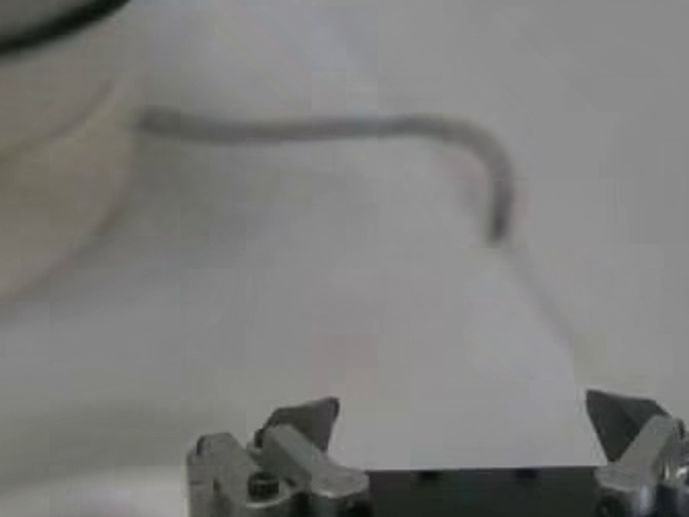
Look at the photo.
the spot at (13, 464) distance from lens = 12.5 inches
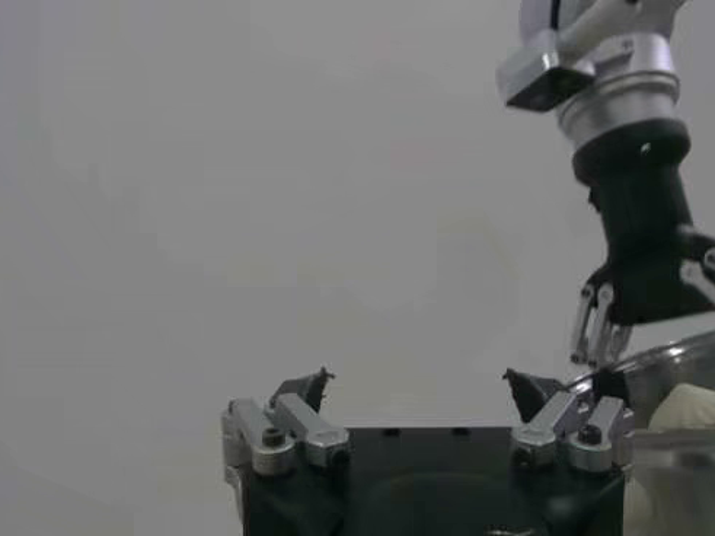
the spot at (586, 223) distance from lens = 26.5 inches
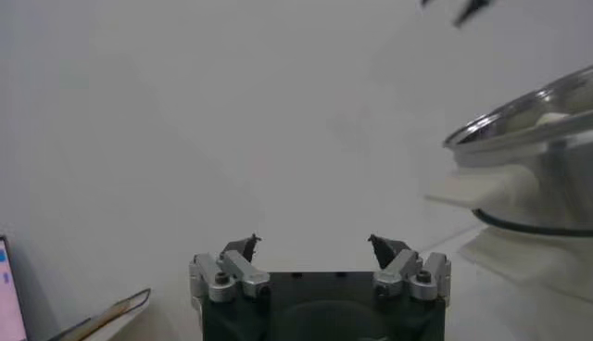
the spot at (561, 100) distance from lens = 11.7 inches
